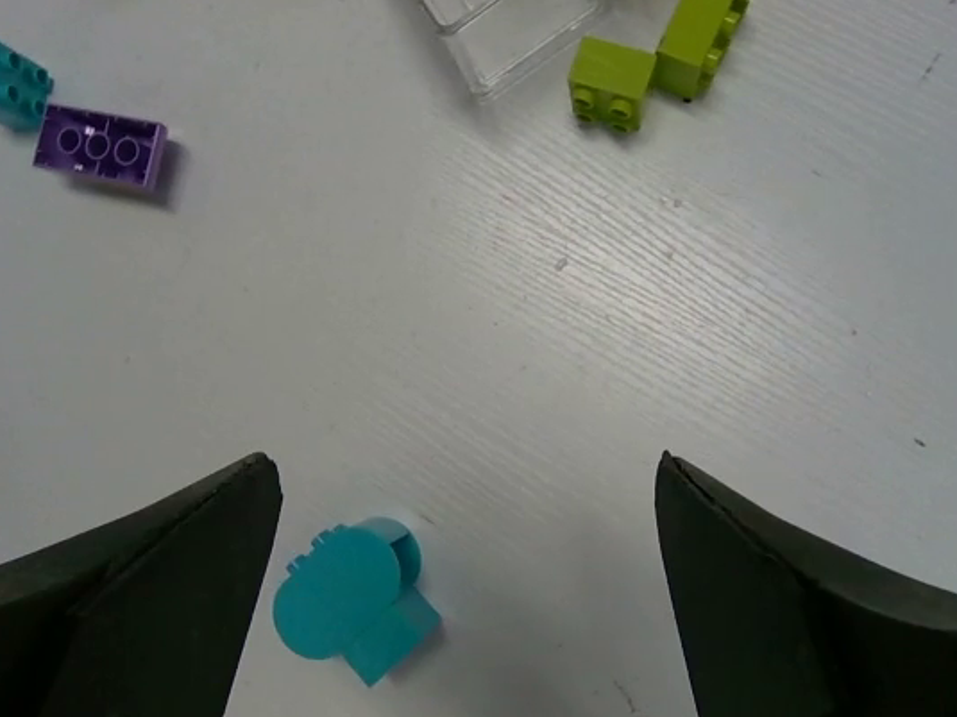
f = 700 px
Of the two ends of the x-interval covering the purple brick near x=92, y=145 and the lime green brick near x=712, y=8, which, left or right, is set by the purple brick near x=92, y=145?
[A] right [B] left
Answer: [B]
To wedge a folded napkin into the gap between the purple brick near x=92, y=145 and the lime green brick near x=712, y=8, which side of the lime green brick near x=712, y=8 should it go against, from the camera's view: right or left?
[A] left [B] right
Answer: [A]
